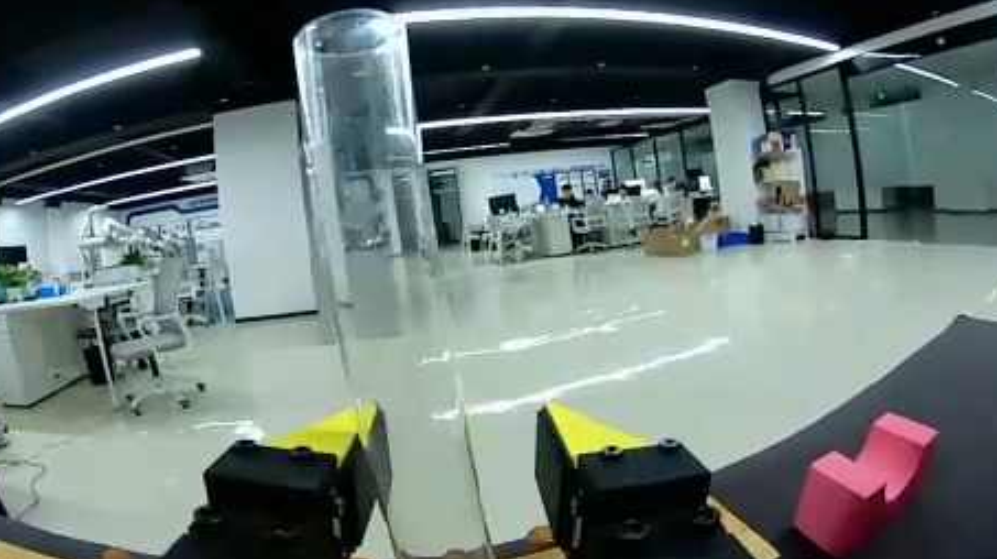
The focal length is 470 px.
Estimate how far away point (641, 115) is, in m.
5.48
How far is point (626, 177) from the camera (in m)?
5.76
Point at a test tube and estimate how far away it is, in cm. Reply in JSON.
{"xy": [384, 300], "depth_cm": 8.4}
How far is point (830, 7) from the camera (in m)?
3.33
